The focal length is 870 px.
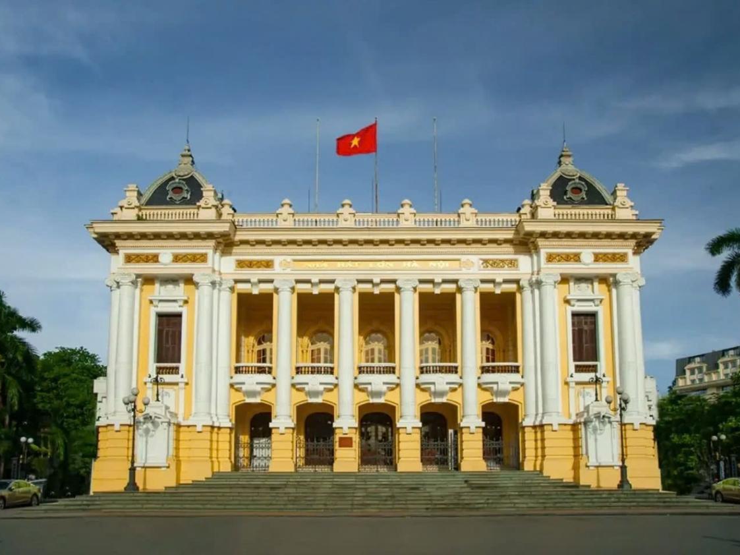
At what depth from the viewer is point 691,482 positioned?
61.9m

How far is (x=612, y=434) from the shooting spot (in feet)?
115

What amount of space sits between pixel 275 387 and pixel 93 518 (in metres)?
12.1

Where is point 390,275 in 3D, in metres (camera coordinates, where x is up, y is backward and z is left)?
(0.10, -38.22, -0.89)

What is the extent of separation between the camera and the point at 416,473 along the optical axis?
34.8m

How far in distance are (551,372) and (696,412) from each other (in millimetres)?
30493

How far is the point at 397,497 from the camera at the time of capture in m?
30.6

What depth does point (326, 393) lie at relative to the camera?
37.8 metres

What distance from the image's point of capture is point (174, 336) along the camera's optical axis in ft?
123

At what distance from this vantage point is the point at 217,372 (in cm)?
3721

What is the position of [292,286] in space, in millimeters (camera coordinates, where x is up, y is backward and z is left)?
(-388, -38090, 3358)

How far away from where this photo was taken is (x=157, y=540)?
62.4 ft

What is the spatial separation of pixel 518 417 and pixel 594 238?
8.46 metres

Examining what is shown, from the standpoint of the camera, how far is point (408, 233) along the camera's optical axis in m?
37.8

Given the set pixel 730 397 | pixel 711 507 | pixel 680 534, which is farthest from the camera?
pixel 730 397

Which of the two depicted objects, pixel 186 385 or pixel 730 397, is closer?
pixel 186 385

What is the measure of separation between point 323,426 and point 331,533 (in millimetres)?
19725

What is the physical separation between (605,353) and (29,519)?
23.3 meters

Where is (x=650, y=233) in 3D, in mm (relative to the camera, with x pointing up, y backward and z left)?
(1891, -37201, -11907)

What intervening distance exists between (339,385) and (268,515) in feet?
34.9

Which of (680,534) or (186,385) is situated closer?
(680,534)

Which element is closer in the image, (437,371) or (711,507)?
(711,507)

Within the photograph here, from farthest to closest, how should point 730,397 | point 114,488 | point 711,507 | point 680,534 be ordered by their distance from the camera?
point 730,397
point 114,488
point 711,507
point 680,534
